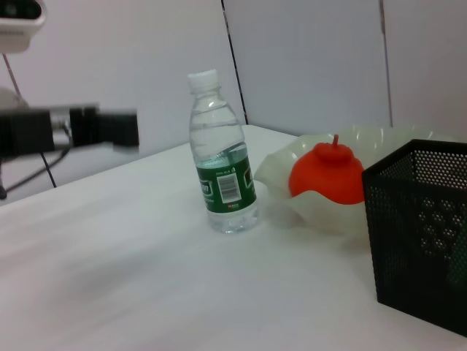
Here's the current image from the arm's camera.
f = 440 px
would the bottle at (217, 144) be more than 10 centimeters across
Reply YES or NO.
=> NO
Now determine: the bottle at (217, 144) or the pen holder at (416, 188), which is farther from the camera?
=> bottle
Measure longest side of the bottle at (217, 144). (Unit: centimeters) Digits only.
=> 17.9
